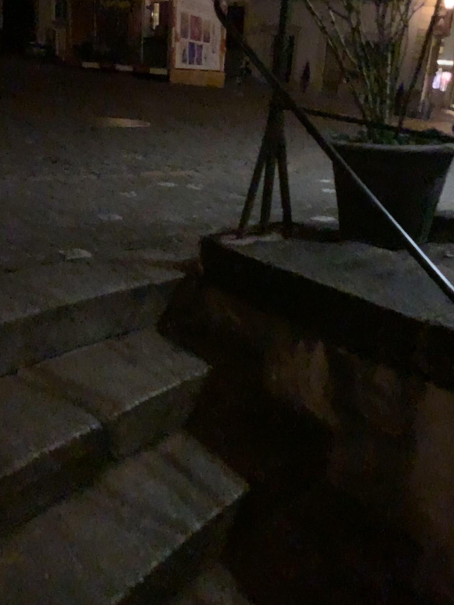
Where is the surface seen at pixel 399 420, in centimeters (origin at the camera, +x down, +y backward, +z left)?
(31, -161, -46)

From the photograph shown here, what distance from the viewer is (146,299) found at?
1954 millimetres

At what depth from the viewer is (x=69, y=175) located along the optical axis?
3449mm

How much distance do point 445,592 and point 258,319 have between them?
0.92 m

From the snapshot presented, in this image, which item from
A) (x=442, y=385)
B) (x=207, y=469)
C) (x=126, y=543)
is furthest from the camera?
(x=207, y=469)

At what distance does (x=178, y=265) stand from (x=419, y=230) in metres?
0.87

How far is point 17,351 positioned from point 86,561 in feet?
1.97

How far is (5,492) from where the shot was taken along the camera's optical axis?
1.28 metres

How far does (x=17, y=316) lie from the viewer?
164 cm

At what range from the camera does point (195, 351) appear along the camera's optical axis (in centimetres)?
193

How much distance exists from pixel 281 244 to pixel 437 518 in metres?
0.95

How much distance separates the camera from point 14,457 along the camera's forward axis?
1328 mm

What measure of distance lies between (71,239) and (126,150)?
2.21 meters

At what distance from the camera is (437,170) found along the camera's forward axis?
6.72 ft

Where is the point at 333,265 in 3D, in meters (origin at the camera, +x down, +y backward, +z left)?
(-0.12, -1.88, -0.33)

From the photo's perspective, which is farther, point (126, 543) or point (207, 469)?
point (207, 469)

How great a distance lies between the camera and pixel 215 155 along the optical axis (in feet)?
13.9

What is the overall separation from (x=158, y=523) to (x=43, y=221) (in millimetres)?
1512

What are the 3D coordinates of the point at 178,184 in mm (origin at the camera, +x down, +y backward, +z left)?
(-651, -3342, 269)

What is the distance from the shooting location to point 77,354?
5.90 feet

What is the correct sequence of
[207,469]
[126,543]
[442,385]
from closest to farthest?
[126,543], [442,385], [207,469]
